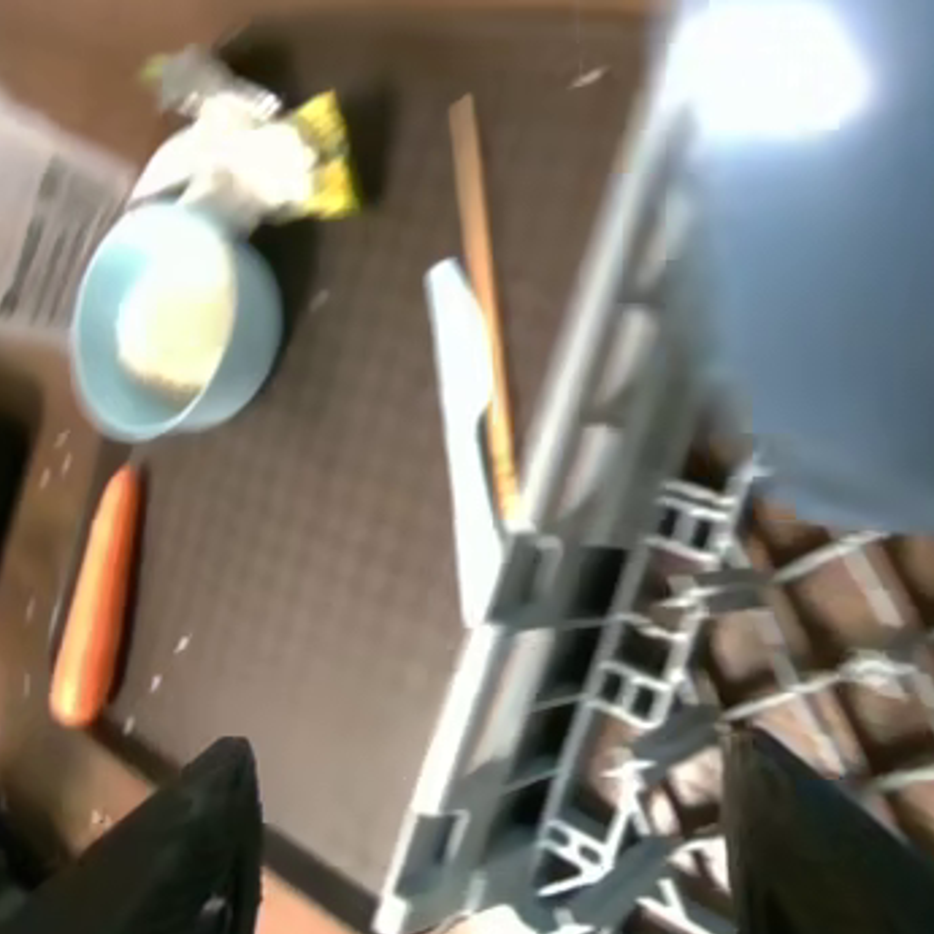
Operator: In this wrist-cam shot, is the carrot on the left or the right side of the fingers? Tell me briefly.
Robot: Easy: left.
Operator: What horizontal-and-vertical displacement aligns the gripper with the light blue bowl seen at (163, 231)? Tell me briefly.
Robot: Shift 16.7 centimeters left and 0.2 centimeters up.
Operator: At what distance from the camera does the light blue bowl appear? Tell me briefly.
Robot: Its depth is about 44.8 centimeters.
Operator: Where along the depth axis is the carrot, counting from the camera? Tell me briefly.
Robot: I'd say 48.0 centimeters.
